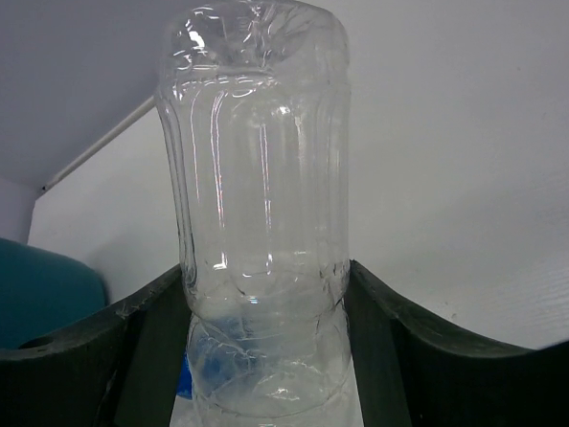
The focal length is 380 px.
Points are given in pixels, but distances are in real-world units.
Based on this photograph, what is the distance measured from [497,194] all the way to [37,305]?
516 millimetres

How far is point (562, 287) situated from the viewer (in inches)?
9.87

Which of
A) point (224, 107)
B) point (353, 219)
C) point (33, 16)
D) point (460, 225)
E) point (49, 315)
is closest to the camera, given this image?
point (224, 107)

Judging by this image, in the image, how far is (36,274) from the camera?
0.486m

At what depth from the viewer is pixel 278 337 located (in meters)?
0.151

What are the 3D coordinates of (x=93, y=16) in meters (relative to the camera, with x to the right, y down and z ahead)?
(-0.281, -0.289, 0.555)

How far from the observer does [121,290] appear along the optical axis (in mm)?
546

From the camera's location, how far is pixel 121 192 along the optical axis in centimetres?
63.8

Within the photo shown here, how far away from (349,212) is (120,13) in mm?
462

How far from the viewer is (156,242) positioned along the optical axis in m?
0.532

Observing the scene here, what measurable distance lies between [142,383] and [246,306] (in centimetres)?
6.2

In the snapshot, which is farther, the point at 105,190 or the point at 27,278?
the point at 105,190

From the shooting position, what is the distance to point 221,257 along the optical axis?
152 millimetres

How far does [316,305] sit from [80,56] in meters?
0.634

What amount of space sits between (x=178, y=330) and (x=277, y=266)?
0.050m

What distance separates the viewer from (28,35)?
0.565 m

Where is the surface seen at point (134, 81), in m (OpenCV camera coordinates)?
(-0.264, -0.232, 0.666)

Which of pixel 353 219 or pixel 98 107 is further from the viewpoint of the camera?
pixel 98 107

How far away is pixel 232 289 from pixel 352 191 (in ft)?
0.795

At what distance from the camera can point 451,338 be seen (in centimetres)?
7.4

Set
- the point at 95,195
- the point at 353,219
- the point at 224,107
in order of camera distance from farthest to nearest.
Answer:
the point at 95,195
the point at 353,219
the point at 224,107

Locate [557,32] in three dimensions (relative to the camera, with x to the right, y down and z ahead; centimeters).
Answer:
(22.3, -14.8, 31.0)

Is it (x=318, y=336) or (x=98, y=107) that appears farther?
(x=98, y=107)
